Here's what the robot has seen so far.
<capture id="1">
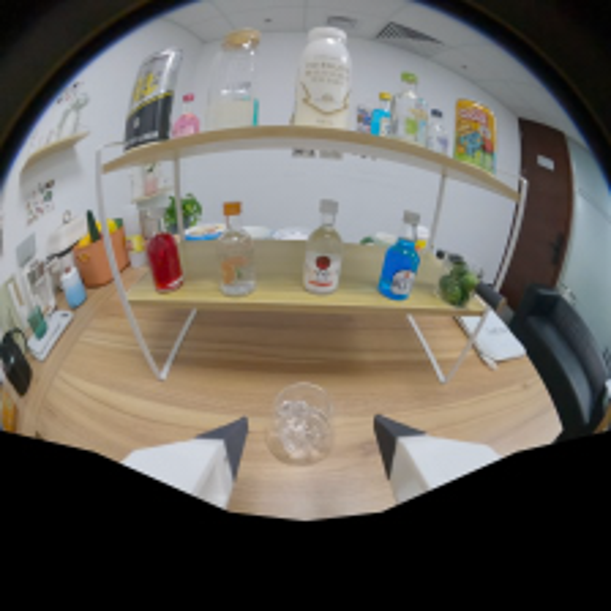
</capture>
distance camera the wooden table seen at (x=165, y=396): 30.0 cm.
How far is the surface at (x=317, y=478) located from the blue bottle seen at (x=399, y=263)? 26.5 cm.
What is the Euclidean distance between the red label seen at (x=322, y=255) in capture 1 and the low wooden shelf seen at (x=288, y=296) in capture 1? 5.9 cm.
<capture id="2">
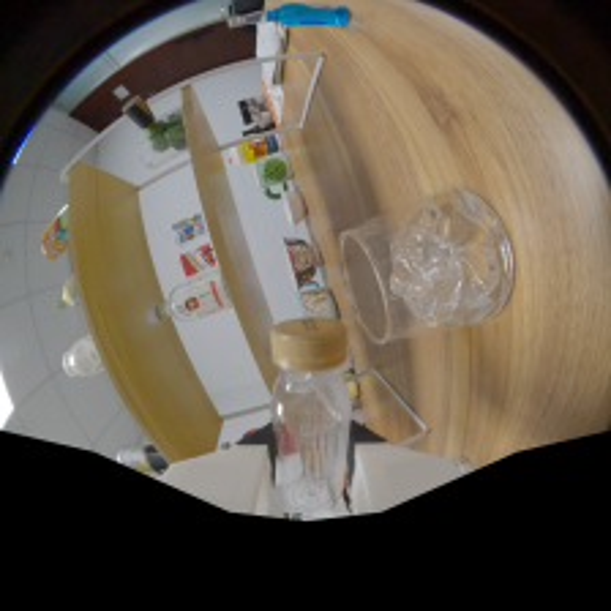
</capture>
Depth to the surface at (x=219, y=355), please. 209.4 cm.
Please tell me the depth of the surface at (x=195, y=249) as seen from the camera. 187.1 cm.
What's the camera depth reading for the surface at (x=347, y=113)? 18.2 cm.
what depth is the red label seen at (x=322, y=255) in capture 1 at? 23.1 cm.
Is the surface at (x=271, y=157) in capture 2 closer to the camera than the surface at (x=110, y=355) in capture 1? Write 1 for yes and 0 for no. 0
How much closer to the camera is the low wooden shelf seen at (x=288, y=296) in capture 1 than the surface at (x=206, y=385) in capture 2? 188.8 cm.
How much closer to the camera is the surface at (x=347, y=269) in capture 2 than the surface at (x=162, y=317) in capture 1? 30.6 cm.
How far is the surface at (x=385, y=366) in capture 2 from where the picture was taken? 36.7 cm.
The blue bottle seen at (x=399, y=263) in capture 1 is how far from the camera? 23.8 cm.
